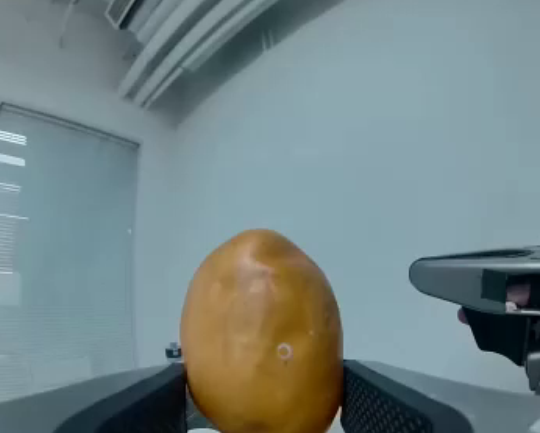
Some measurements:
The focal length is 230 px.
Tell me the distance from the viewpoint to point column 56, row 210. Give it in centimeters. Answer: Point column 56, row 210 sits about 117.6cm away.
Looking at this photo, what's the depth of point column 141, row 86, in centimeters? Answer: Approximately 166.2cm.
Can you tell how far point column 353, row 144 is from the camera, in centimeters? Answer: The camera is 91.8cm from point column 353, row 144.
Distance of point column 158, row 57 from the lens, in centimeters? Answer: The camera is 148.6cm from point column 158, row 57.
Estimate how far from the lens point column 376, row 346 is. Give it in centimeters. Answer: 69.8cm.
